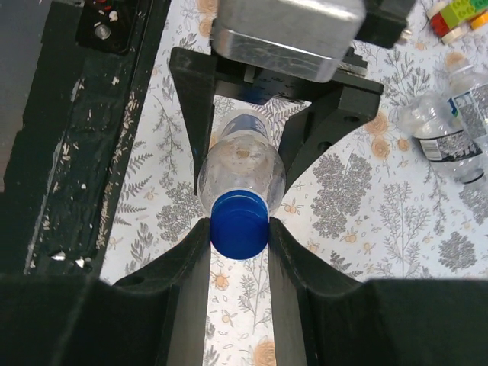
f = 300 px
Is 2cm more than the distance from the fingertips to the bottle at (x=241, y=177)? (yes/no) no
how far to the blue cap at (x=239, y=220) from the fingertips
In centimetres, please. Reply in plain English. From the fingertips, the distance to the blue cap at (x=239, y=220) comes to 0.7cm.
